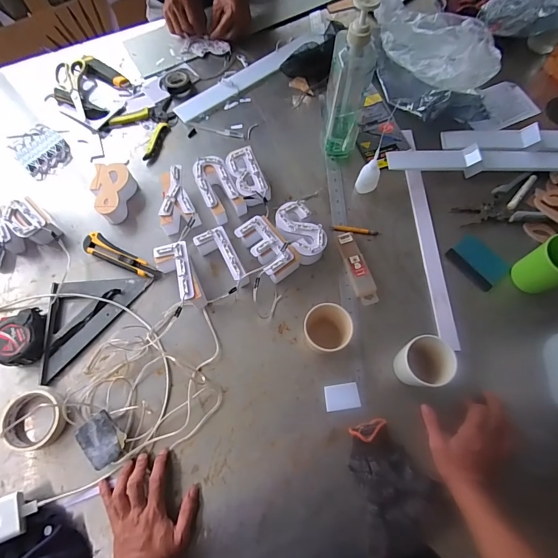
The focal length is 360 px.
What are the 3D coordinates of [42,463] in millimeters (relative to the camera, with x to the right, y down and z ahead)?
(-366, 285, 552)

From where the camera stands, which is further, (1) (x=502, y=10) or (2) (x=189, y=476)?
(1) (x=502, y=10)

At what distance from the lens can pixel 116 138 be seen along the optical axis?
782mm

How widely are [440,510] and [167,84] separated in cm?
98.5

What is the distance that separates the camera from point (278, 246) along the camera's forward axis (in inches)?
25.00

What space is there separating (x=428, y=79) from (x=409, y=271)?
434 millimetres

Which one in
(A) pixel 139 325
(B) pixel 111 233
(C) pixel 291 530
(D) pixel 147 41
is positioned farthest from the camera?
(D) pixel 147 41

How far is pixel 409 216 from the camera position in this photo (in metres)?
0.71

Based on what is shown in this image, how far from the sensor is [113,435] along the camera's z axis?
0.55m

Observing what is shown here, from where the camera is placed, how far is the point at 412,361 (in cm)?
57.6

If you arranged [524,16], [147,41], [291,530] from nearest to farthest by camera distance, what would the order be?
[291,530] < [524,16] < [147,41]

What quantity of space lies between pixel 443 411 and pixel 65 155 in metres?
0.89

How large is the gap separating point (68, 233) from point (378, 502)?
0.72 metres

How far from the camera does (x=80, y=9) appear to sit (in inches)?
56.00

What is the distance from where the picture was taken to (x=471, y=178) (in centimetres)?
74.6

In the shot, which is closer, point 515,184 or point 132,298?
point 132,298

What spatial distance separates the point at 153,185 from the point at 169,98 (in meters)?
0.23

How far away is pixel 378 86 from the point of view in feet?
2.69

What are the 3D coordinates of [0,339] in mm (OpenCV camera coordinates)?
(-457, 100, 588)

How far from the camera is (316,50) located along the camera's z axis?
0.85 m

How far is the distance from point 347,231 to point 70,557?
67.3 centimetres

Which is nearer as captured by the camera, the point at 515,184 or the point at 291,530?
the point at 291,530

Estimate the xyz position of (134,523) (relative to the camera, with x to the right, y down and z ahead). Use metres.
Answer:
(-0.200, 0.339, 0.495)
